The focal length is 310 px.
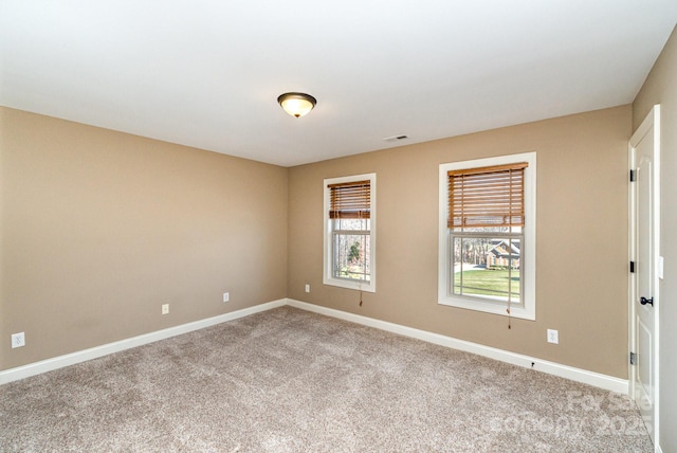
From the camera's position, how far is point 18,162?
9.25 feet

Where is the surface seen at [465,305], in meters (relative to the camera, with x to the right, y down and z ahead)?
(1.46, 0.90, 3.52)

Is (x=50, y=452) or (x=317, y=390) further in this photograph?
(x=317, y=390)

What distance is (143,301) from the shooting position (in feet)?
12.1

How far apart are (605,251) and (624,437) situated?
4.73ft

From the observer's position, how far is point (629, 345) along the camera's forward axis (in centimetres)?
261

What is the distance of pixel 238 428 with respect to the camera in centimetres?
217

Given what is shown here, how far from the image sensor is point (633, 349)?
2.55 m

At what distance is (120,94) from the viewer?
2502 millimetres

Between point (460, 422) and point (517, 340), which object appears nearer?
point (460, 422)

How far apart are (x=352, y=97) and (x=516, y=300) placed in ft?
8.66

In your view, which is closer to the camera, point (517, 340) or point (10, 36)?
point (10, 36)

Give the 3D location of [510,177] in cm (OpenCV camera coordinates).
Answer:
(181, -52, 324)

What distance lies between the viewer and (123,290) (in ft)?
11.5

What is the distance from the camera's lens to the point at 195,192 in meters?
4.18

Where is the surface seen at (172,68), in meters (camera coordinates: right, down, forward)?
(-1.12, -1.07, 2.08)

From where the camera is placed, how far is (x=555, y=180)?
2961 mm

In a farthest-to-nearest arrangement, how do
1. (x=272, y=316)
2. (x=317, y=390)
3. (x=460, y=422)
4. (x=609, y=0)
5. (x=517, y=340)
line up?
(x=272, y=316) → (x=517, y=340) → (x=317, y=390) → (x=460, y=422) → (x=609, y=0)

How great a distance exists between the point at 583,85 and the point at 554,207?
1.13 metres

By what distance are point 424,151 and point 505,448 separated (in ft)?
9.84

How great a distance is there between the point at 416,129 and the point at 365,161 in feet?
3.77

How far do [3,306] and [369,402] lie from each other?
3339 mm

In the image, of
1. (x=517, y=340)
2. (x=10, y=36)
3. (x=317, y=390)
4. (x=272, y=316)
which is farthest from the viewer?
(x=272, y=316)
